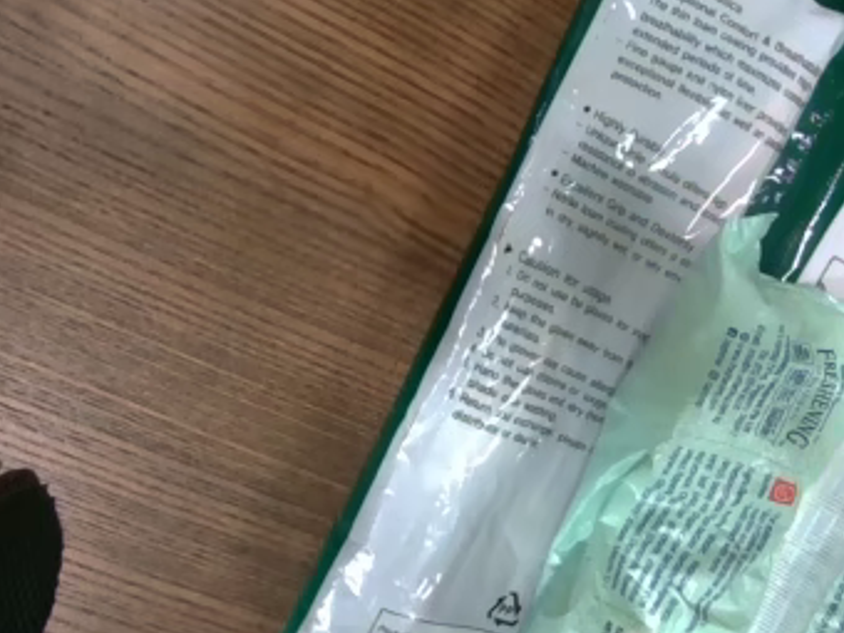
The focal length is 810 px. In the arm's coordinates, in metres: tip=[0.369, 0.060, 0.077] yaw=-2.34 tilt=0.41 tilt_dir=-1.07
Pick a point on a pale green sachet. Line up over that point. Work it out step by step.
Pale green sachet: at (788, 400)
Where the gripper would land: (425, 354)
Offset right in the picture ≈ 0.064 m
Offset up in the picture ≈ 0.000 m
Picture right, in the arm's axes = (cos(yaw), sin(yaw)) = (cos(-2.34), sin(-2.34)) = (-0.696, -0.718)
Picture up, in the arm's axes = (-sin(yaw), cos(yaw)) = (0.718, -0.696)
Move = offset right × picture right + offset up × picture up = 0.064 × (-0.696, -0.718) + 0.000 × (0.718, -0.696) = (-0.045, -0.046) m
New position = tip + move = (0.369, 0.060) + (-0.045, -0.046) = (0.324, 0.014) m
Distance to move = √((-0.045)² + (-0.046)²) = 0.064 m
Lined up to begin with (within 0.02 m)? 0.064 ≥ 0.02, so no
